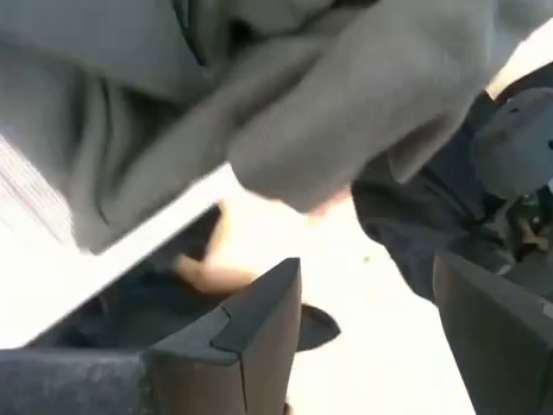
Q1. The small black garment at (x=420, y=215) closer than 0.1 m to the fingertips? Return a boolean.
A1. False

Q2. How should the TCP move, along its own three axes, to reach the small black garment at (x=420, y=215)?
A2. 0.057 m to the right, then 0.050 m down, then 0.175 m forward

